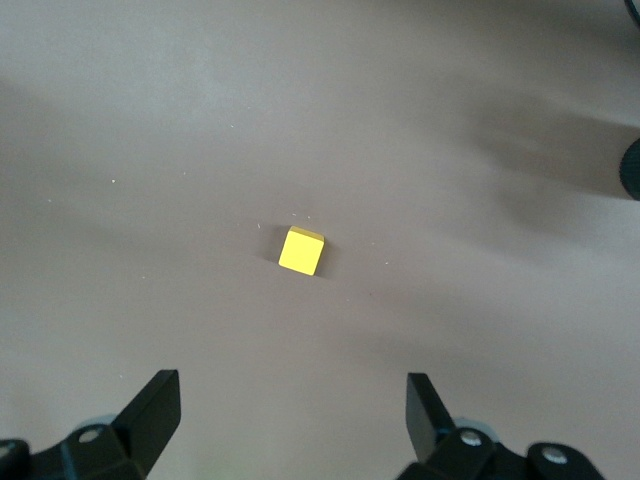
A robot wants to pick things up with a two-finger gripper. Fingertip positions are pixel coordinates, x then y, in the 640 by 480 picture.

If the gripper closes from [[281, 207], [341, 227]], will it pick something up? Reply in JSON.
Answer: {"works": false, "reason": "misses"}

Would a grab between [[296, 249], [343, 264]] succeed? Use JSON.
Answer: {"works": false, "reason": "finger_hits_object"}

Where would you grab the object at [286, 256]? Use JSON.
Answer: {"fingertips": [[279, 241], [326, 256]]}

